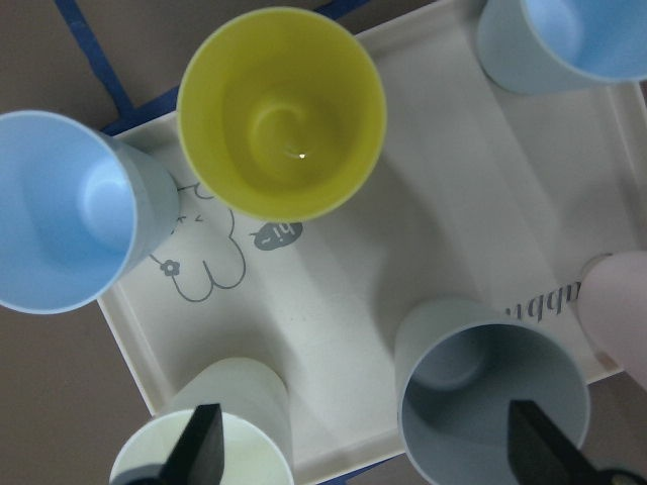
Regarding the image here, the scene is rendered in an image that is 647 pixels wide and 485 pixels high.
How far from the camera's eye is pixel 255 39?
17.9cm

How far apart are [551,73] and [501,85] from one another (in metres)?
0.064

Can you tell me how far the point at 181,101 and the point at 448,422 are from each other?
19.4 cm

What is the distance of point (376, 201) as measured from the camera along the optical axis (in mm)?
256

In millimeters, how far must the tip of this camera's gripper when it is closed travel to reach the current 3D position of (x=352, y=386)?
113

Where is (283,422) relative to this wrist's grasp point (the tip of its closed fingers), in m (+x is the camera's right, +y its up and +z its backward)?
(-0.032, -0.026, -0.058)

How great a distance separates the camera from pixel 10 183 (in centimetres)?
19.9

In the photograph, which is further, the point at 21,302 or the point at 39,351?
the point at 39,351

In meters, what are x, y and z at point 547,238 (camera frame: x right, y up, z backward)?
(0.122, 0.003, -0.259)

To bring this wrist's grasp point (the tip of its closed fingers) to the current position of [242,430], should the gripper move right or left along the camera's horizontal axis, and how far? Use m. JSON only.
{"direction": "left", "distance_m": 0.050}

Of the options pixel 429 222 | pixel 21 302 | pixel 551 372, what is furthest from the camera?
pixel 429 222

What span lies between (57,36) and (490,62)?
22.1cm

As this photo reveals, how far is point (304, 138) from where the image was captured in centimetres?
24.7

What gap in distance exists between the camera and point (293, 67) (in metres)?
0.213

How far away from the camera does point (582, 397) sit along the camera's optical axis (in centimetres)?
18.4

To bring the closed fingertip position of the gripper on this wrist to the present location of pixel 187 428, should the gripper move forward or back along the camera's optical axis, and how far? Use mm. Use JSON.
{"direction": "back", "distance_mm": 32}

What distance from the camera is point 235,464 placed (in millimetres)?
205

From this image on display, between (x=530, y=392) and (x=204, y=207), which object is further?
(x=204, y=207)

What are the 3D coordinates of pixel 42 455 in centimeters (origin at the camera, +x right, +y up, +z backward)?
(-16.6, -12.4, -27.4)

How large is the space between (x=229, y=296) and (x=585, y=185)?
20.4 cm

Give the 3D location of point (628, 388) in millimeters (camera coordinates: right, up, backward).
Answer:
(175, -84, -271)

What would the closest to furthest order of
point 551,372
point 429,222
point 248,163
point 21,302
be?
point 21,302 < point 551,372 < point 248,163 < point 429,222

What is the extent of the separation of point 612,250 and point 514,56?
131 millimetres

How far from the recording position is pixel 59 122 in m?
0.176

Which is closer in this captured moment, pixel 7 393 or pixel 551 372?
pixel 551 372

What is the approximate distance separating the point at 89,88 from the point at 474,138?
0.206 meters

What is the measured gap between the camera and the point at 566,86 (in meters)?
0.189
